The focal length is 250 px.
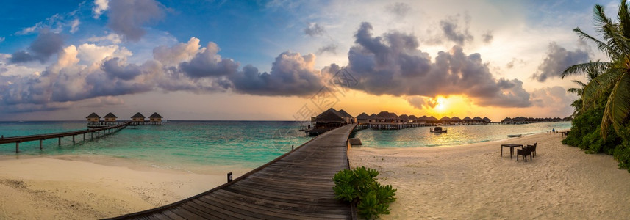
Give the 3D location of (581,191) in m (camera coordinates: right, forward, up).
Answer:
(6.76, 6.23, -2.08)

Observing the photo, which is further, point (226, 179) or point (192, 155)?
point (192, 155)

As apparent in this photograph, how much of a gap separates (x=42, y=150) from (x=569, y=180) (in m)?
37.4

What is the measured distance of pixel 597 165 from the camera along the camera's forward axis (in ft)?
27.0

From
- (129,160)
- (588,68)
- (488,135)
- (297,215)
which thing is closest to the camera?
(297,215)

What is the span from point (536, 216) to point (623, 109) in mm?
5825

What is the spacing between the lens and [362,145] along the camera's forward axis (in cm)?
2417

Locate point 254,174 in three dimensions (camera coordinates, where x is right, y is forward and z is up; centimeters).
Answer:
(-195, 794, -211)

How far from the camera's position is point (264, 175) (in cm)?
787

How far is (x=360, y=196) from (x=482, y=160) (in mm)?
9166

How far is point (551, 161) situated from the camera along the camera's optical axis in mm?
9578

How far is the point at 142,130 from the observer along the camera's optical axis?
206 feet

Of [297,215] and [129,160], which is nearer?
[297,215]

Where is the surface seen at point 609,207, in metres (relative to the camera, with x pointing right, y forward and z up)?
(6.34, 5.27, -2.09)

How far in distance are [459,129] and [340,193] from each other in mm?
65111

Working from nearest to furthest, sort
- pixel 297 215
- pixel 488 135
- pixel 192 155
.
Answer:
pixel 297 215
pixel 192 155
pixel 488 135

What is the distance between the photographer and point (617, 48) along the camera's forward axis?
10.1 m

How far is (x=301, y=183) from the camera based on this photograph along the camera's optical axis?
6.93m

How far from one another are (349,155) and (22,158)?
2479cm

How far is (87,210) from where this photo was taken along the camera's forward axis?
712cm

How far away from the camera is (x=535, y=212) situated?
5238 millimetres

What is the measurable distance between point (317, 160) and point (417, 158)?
6.33m

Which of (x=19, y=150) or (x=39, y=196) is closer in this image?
(x=39, y=196)
